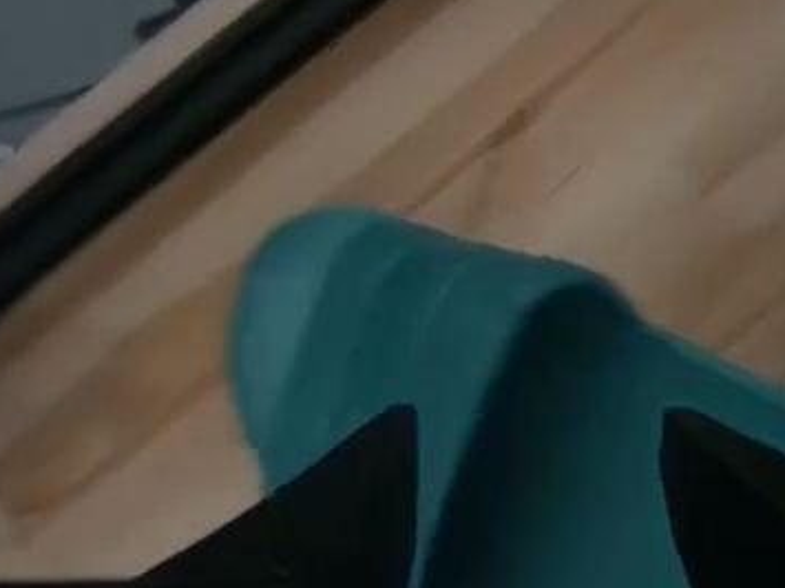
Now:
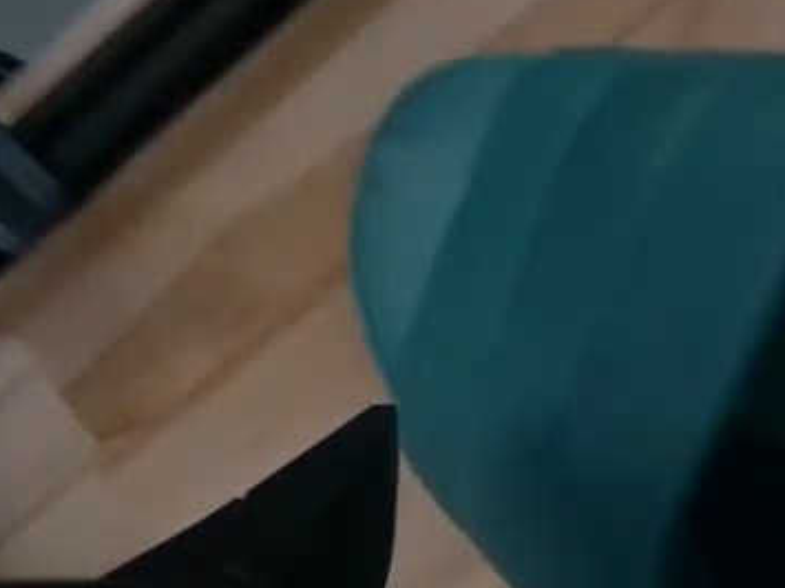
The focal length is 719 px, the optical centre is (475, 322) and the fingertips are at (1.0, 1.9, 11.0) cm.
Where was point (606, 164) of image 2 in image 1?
[401, 321]
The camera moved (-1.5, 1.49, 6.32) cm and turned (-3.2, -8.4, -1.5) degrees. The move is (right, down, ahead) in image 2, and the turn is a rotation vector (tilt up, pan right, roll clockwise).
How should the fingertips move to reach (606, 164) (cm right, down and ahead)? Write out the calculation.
Match in image 1: (401, 321)
Lens distortion: small
With the camera's turn undone = (401, 321) rotated by (3.2, 8.4, 1.5) degrees = (507, 280)
Disparity in y = 280 − 164 = 116 px
Pixels from centre = 280 − 322 = -42 px
Depth = (focal length × move down − pixels from centre × move ahead) ÷ disparity = (719 × 1.49 − (-42) × 6.32) ÷ 116 = (1071.31 − (-265.44)) ÷ 116 = 1336.75 ÷ 116 = 11.5 cm
Right of the camera = (x − centre x) × depth ÷ focal length = (606 − 475) × 11.5 ÷ 719 = 2.1 cm
Down from the camera = (y − centre y) × depth ÷ focal length = (164 − 322) × 11.5 ÷ 719 = -2.5 cm
From the fingertips = (right, down, depth) − fingertips = (2.1, -2.5, 11.5) − (1.0, 1.9, 11.0) = (1.1, -4.4, 0.5) cm
Between the fingers? no
